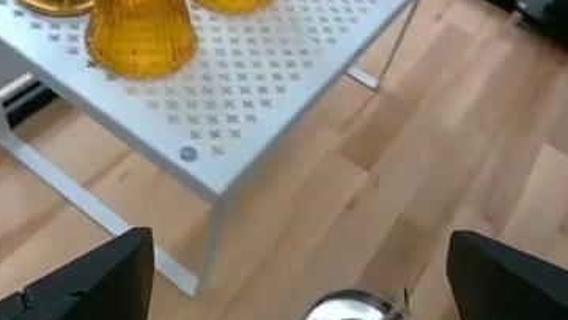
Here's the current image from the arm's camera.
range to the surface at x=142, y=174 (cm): 44.7
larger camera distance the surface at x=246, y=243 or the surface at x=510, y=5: surface at x=510, y=5
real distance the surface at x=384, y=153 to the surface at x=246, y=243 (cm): 17.7
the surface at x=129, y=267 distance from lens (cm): 8.9
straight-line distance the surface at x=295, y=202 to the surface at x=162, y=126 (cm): 20.0
